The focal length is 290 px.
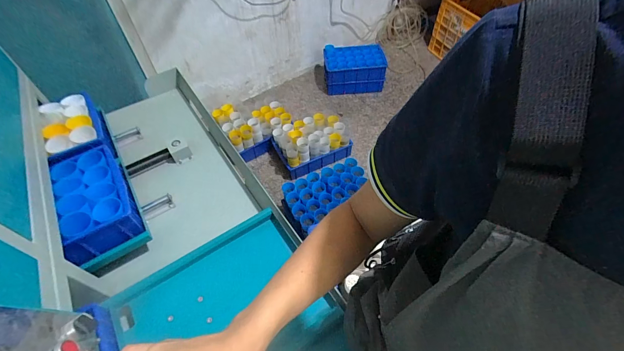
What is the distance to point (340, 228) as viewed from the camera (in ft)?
1.176

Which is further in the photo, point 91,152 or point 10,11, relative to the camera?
point 10,11

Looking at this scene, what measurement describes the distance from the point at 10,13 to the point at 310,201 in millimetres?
1270

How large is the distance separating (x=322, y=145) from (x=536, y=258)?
136.6 centimetres

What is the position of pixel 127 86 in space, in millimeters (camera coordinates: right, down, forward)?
(-816, -395, 1304)

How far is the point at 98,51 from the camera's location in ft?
3.874

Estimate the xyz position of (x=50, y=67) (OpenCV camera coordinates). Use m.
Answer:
(-1.036, -0.430, 1.169)

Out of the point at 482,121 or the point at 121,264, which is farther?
the point at 121,264

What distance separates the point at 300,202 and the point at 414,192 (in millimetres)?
1016

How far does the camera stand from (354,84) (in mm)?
1875

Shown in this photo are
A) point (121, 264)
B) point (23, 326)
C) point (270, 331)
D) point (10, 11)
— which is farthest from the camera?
point (10, 11)

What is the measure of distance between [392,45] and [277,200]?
4.954 ft

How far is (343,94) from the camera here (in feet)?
6.290

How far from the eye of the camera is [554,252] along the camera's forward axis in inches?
6.85

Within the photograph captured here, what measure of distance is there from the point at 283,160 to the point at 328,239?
129.2 cm

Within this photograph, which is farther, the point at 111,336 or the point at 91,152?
the point at 91,152

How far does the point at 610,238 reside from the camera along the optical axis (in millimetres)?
158

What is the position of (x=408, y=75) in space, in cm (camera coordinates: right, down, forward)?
(67.1, -69.9, 205.3)

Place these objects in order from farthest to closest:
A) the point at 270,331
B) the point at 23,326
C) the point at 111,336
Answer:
1. the point at 111,336
2. the point at 23,326
3. the point at 270,331

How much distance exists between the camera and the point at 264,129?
62.32 inches

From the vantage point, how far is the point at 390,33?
2.208m

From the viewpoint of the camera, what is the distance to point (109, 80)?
126.6 cm

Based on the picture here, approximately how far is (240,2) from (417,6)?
1.399 metres
